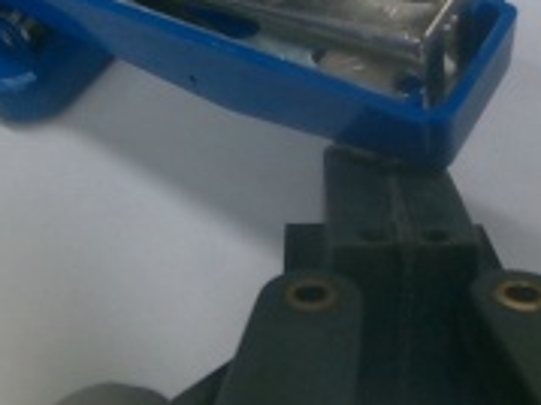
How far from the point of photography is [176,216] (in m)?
0.126

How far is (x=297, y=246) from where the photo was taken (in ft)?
0.277

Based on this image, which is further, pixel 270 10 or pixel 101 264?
pixel 101 264

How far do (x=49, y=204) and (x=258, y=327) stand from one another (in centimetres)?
7.8

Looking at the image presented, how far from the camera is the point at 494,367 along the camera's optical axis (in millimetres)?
62

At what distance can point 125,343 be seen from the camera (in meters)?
0.116

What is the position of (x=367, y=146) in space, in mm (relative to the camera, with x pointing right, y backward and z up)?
(13, -86, 7)

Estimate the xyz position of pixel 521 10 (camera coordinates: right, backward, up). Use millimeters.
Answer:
(57, -141, 43)

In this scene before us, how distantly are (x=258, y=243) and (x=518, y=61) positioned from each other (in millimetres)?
67

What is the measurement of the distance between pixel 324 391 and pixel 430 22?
0.146 feet

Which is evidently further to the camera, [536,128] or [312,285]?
[536,128]

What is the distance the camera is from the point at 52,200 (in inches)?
5.16

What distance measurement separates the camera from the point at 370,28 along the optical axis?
7.7 cm

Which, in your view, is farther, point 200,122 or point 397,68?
point 200,122

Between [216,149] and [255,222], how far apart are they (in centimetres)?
1.9

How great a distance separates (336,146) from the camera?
94 millimetres

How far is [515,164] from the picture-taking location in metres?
0.123

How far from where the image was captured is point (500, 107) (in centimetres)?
13.0

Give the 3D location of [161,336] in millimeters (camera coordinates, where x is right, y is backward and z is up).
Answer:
(-18, -115, -23)
